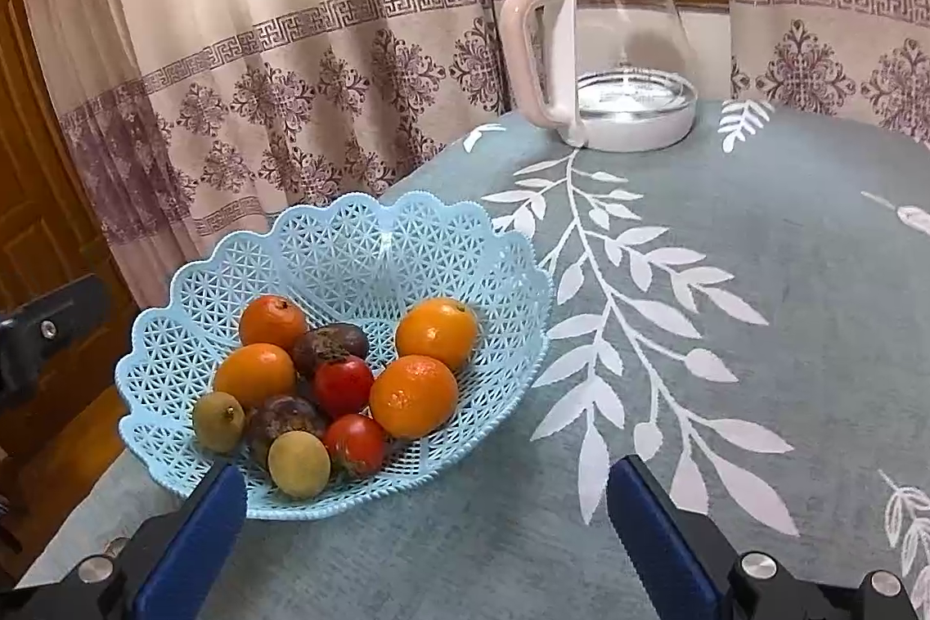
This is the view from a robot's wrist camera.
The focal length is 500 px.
Q: What does the red tomato-like fruit seen at (356, 441) measure across (cm)? Format: JSON
A: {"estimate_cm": 2.6}
Q: Which has the larger depth value, the red tomato-like fruit seen at (356, 441) or the dark brownish-purple fruit seen at (333, 341)? Format: JSON
A: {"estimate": "dark brownish-purple fruit"}
Q: Tell me how far into the scene the pink handle seen at (523, 2) sits, measured from the camera. Report lengths in cm. Format: JSON
A: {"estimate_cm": 33.8}
